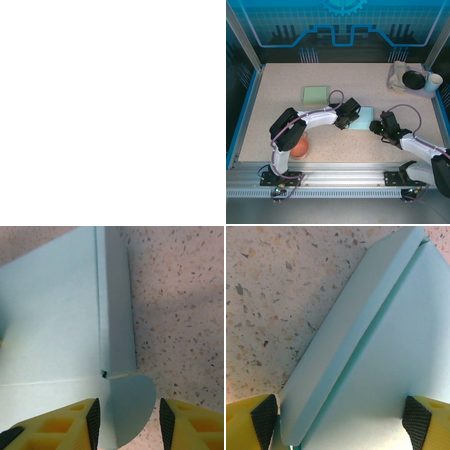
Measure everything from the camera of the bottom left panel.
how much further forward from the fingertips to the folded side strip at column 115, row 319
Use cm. Approximately 4.1cm
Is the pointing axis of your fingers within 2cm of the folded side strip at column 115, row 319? No
